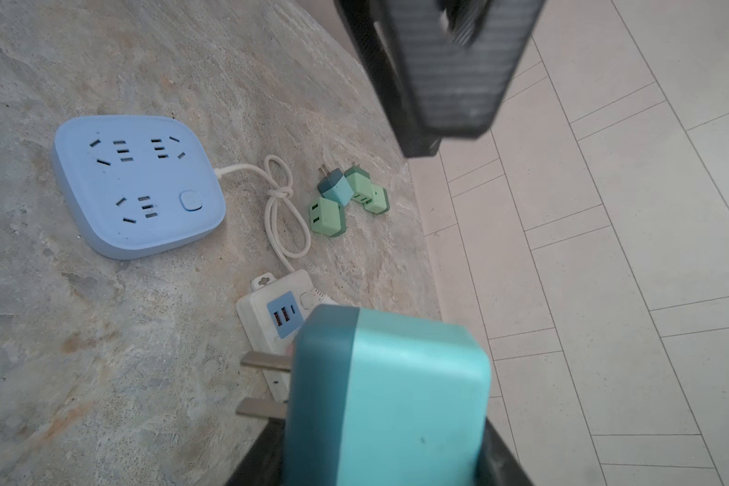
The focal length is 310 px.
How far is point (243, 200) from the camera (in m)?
0.353
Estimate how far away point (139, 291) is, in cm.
24.6
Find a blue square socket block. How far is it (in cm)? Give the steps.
Location: (138, 185)
Opposite edges: (115, 115), (162, 250)
Apparent size = sqrt((162 - 115)**2 + (250 - 115)**2) = 143 px
Actual size ~ 10.5 cm
Distance = focal length * actual size / apparent size = 310 * 10.5 / 143 = 22.8 cm
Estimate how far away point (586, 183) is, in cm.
55.5
